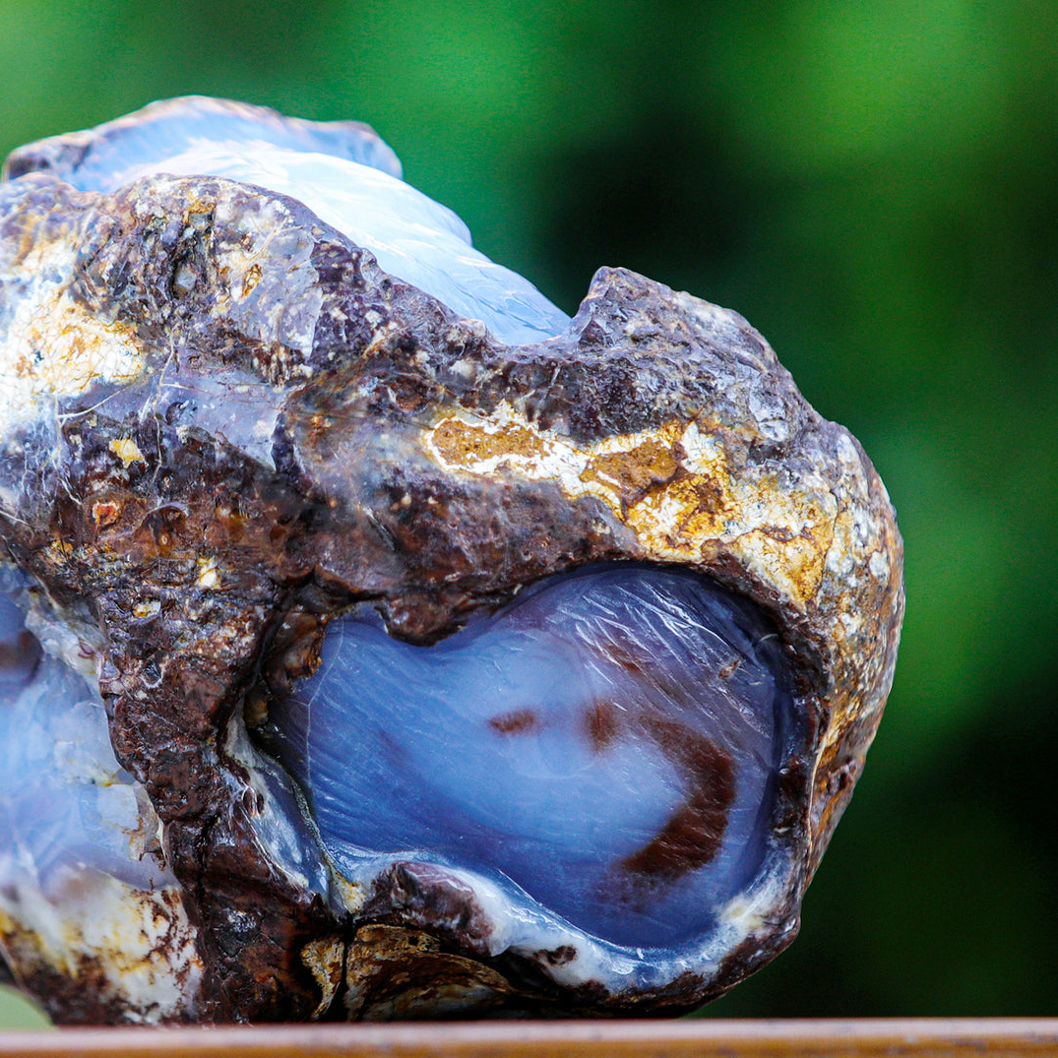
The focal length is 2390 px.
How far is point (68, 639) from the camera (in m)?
0.270
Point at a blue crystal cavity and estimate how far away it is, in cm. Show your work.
Position in the image: (556, 748)
Endpoints: (275, 744), (782, 753)
Apparent size = √((782 - 275)² + (753 - 744)²) = 507 px
Real size ≈ 5.5 cm
Distance = focal length × real size / apparent size = 2390 × 5.5 / 507 = 25.9 cm
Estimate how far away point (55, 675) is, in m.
0.278
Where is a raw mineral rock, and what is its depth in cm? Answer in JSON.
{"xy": [325, 593], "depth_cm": 25.2}
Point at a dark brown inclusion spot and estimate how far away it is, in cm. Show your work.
Position in the image: (694, 812)
Endpoints: (674, 879), (700, 735)
Apparent size = √((700 - 674)² + (879 - 735)²) = 146 px
Real size ≈ 1.6 cm
Distance = focal length × real size / apparent size = 2390 × 1.6 / 146 = 26.2 cm
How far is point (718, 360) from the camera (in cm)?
25.5
